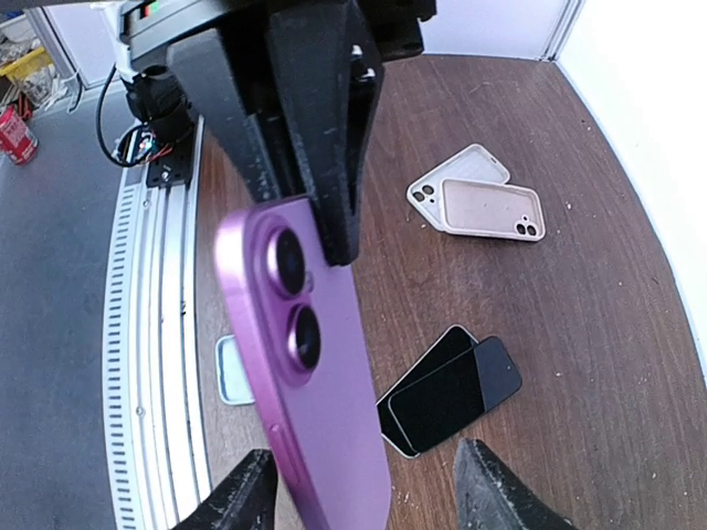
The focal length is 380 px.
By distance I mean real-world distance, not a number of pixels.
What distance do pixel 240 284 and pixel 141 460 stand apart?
0.405 m

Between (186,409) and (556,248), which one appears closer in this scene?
(186,409)

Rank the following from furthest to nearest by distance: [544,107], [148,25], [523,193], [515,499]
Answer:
[544,107], [523,193], [148,25], [515,499]

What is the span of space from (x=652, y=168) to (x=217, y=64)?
70.0cm

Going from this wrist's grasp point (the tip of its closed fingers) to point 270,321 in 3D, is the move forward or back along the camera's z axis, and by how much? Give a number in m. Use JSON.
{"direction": "back", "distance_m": 0.024}

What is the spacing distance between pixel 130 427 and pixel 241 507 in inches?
15.21

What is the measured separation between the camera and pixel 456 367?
384mm

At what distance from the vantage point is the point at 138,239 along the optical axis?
0.436m

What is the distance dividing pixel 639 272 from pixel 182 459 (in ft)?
2.154

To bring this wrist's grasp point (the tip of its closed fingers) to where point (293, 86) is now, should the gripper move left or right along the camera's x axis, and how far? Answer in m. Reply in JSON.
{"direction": "left", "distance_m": 0.018}

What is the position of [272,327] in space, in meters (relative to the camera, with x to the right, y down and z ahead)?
(-0.016, 0.012, 0.069)

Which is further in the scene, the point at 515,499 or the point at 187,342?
the point at 187,342

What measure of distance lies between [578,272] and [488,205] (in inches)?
6.18

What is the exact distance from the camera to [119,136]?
20.03 inches

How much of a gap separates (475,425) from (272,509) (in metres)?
0.339

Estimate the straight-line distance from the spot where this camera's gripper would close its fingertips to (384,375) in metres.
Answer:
0.304

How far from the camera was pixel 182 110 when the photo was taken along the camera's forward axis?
462mm

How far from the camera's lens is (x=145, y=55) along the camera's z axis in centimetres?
8.5

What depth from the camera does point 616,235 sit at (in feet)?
1.581

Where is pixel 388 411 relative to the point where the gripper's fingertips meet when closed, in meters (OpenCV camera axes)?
(0.028, 0.097, 0.269)

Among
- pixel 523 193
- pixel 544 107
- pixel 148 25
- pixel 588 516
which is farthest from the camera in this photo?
pixel 544 107

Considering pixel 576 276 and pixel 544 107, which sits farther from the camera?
pixel 544 107

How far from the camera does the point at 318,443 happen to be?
8.5cm

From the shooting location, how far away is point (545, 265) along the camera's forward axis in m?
0.454

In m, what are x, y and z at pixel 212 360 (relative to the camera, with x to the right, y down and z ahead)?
(-0.161, 0.108, 0.383)

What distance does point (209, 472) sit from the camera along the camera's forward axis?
1.096ft

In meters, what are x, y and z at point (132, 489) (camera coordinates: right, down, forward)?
(-0.253, 0.254, 0.312)
